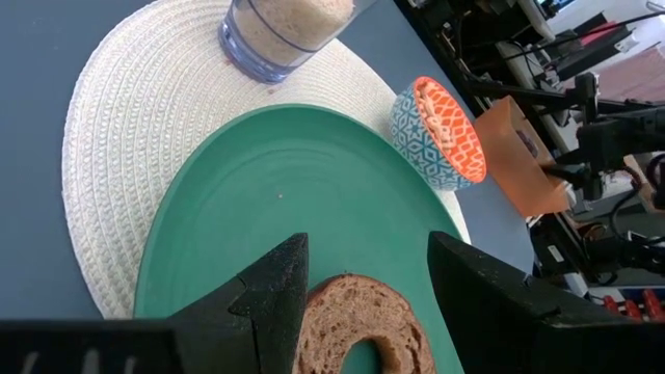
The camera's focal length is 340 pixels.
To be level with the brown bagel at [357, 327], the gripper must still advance 53 mm.
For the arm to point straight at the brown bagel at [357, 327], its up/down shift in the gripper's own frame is 80 mm down.
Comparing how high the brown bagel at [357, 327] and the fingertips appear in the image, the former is lower.
